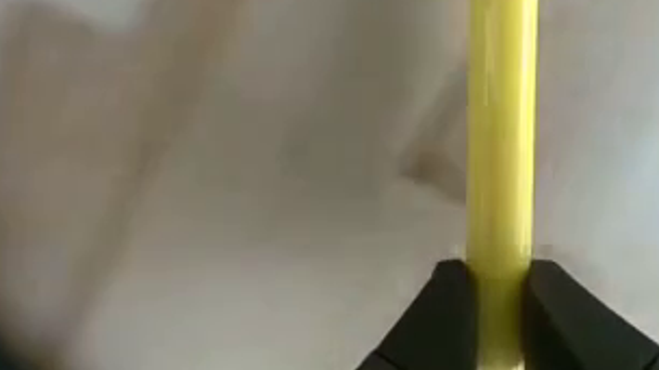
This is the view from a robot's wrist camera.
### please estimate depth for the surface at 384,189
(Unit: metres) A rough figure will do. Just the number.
0.11

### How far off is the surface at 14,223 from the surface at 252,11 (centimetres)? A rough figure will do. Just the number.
4

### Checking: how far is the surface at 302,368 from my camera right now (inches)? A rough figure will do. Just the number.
5

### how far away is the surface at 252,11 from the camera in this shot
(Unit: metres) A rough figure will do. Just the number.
0.10

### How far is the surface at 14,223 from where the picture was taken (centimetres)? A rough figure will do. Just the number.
10

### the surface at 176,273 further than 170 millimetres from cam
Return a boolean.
False

